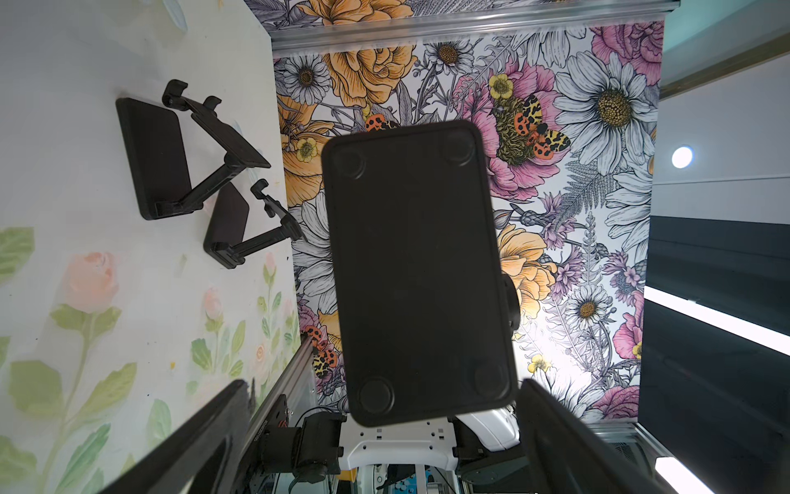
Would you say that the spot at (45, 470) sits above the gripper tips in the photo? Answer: no
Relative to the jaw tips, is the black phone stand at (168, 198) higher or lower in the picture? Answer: higher
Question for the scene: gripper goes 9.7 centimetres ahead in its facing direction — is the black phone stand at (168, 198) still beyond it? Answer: yes
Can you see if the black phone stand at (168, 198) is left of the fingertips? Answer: yes
